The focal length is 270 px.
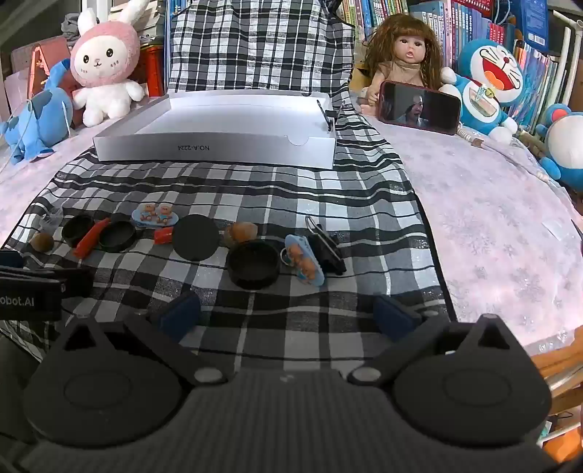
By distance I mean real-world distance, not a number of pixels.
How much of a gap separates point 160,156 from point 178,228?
5.98 inches

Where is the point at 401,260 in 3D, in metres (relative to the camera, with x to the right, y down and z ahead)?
(0.081, 0.021, 0.181)

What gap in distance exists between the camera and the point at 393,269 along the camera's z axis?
0.175m

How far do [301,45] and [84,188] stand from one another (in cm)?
48.6

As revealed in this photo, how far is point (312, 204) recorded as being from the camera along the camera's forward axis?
0.229 metres

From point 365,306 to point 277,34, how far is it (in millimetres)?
561

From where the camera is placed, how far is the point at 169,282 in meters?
0.162

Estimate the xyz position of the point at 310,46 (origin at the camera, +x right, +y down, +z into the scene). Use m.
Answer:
(0.047, -0.388, 0.471)

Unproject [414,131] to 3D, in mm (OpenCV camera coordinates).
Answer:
(223, -176, 418)

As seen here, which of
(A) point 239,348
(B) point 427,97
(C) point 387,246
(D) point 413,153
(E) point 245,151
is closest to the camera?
(A) point 239,348

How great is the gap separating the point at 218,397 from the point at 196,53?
62.0cm

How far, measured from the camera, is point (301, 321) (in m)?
0.145

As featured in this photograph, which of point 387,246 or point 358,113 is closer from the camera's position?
point 387,246

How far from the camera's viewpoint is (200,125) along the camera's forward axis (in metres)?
0.372

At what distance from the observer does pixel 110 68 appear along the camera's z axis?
398mm

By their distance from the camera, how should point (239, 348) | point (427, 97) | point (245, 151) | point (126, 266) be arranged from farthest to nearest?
1. point (427, 97)
2. point (245, 151)
3. point (126, 266)
4. point (239, 348)

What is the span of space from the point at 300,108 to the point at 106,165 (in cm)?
32.4

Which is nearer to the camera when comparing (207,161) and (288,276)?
(288,276)

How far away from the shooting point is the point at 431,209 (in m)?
0.239

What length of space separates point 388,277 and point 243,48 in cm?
53.5

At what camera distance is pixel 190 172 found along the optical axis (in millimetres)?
262

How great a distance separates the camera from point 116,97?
45.5 centimetres

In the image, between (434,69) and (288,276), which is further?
(434,69)
